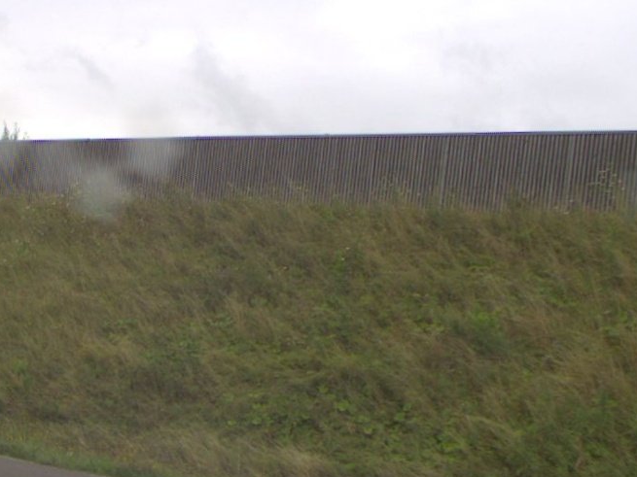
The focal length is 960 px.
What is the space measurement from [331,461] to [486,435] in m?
2.64

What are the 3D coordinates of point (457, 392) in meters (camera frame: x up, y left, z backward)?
(-2.68, -2.44, -17.68)

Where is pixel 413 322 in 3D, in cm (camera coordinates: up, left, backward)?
(-167, -190, -2038)

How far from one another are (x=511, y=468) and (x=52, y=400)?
9.00 metres

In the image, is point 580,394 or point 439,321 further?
point 439,321

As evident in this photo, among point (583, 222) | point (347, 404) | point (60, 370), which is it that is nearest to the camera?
point (347, 404)

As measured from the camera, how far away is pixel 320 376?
1873cm

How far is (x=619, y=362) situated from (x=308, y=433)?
18.5 ft

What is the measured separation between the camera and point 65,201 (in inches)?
1084

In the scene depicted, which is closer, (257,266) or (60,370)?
(60,370)

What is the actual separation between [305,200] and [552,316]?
8035 millimetres

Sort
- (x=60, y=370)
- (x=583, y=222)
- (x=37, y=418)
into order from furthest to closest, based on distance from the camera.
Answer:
(x=583, y=222), (x=60, y=370), (x=37, y=418)

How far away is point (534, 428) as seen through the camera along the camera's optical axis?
54.8 feet

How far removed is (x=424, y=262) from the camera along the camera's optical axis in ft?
73.8

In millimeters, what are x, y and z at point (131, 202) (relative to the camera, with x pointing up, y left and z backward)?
(1030, 5267, -27093)

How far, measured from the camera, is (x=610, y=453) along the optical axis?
15.8m

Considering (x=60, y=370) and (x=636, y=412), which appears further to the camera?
(x=60, y=370)

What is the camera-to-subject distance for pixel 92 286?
23957mm

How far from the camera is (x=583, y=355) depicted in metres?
18.2

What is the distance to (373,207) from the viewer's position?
81.1 ft

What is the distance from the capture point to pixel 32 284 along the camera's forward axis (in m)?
24.5

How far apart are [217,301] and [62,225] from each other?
23.5ft

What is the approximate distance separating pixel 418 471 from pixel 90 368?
25.5 ft
